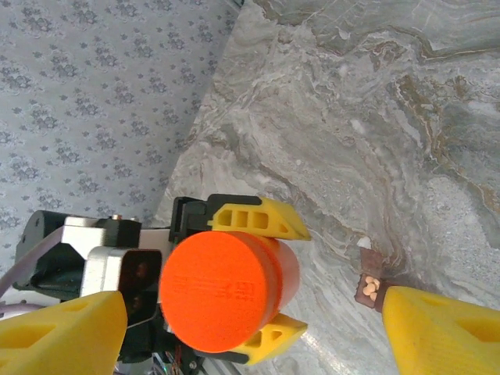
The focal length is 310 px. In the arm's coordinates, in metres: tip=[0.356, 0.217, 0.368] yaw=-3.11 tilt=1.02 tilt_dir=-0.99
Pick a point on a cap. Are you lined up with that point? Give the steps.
Cap: pixel (220, 291)
Going straight down, the gripper lands at: (453, 301)
Offset right in the image: about -0.032 m
Offset up in the image: about 0.005 m
Image right, in the arm's axes = (cos(yaw), sin(yaw)) = (cos(-3.11), sin(-3.11)) = (-1.000, -0.032)
Image up, in the arm's axes = (-sin(yaw), cos(yaw)) = (0.032, -1.000)
Move = offset right * image right + offset up * image up = -0.032 * (-1.000, -0.032) + 0.005 * (0.032, -1.000) = (0.032, -0.004) m
New position = tip + move = (0.356, 0.217) + (0.032, -0.004) = (0.388, 0.213) m
Length of the move = sqrt(0.032^2 + (-0.004)^2) = 0.032 m
Lined up (within 0.02 m)? 0.032 >= 0.02, so no
